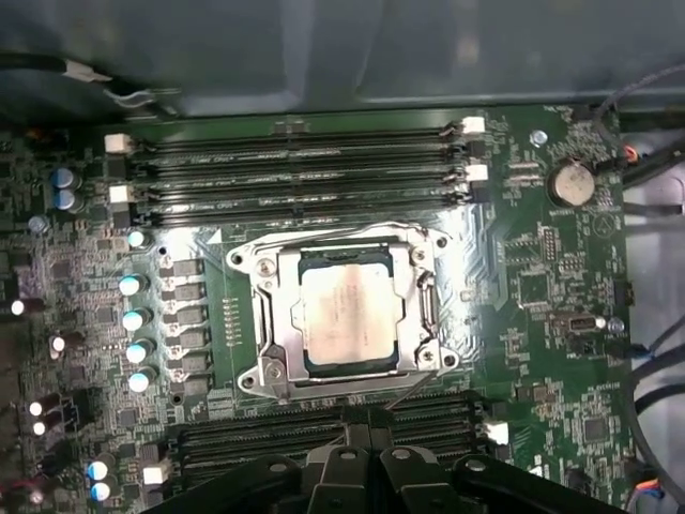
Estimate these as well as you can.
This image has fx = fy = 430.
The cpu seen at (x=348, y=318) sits 0.191 metres from the camera.
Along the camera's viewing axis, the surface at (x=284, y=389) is 0.194 metres out.
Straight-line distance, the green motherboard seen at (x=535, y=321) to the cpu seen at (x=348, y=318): 0.095 metres.
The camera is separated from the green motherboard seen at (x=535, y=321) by 0.210 metres.
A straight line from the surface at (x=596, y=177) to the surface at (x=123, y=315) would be 0.234 metres long.
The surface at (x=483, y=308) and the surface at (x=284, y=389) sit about 0.102 metres from each other.
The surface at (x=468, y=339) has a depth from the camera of 0.206 metres.
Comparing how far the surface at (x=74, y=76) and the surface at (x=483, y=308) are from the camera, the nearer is the surface at (x=74, y=76).
